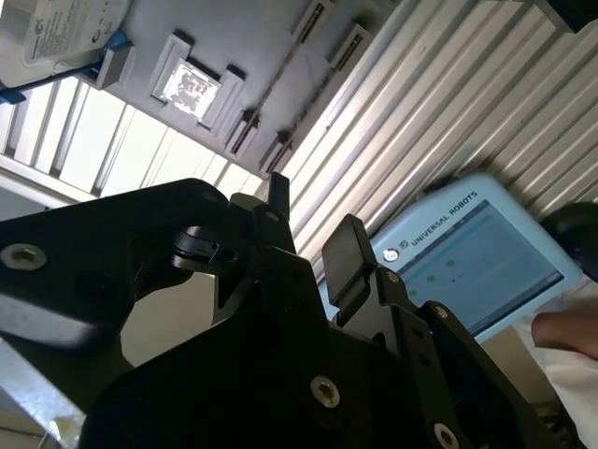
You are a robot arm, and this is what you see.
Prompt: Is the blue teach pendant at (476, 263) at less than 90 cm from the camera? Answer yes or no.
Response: Yes.

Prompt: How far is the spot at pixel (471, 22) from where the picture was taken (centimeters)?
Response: 30.1 cm.

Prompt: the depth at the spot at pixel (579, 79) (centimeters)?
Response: 33.1 cm.

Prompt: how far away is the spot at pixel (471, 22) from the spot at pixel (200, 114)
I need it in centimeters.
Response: 23.8 cm.

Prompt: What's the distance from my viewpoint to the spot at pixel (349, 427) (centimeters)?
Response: 6.5 cm.

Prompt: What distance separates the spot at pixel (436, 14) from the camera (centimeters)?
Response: 29.7 cm.

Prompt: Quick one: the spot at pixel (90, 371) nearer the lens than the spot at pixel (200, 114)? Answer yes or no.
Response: Yes.

